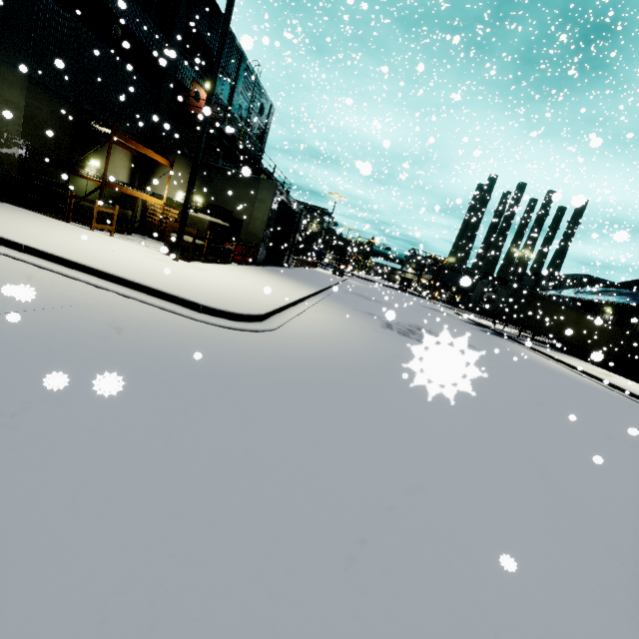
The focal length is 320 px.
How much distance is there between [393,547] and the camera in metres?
2.42

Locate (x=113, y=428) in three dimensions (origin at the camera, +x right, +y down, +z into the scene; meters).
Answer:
(-1.76, 0.94, 2.73)

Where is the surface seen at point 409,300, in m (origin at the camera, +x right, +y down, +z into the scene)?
(12.13, -2.61, 42.91)

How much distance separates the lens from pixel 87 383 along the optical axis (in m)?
3.23

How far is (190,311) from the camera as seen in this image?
6605 mm

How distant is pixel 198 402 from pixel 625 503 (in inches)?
224

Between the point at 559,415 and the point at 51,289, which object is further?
the point at 559,415

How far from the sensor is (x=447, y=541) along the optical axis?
263 cm

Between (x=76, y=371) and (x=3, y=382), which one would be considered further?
(x=76, y=371)

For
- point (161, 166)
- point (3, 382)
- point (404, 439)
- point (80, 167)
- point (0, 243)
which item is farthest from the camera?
point (161, 166)

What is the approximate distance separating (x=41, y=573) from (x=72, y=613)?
0.28 meters

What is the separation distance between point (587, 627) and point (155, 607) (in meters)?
2.89

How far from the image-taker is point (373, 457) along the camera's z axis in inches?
138

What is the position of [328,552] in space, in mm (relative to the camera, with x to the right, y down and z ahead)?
(66, 1616, 2215)

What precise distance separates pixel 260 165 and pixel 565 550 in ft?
97.9

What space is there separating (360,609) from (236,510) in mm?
1007

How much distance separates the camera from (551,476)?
14.4 ft

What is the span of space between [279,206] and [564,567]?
2056 cm

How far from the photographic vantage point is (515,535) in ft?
9.73

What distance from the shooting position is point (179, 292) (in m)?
6.94

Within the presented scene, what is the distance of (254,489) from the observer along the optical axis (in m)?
2.56

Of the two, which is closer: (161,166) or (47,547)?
(47,547)

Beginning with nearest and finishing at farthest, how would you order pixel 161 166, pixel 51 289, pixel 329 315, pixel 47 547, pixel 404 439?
1. pixel 47 547
2. pixel 404 439
3. pixel 51 289
4. pixel 329 315
5. pixel 161 166
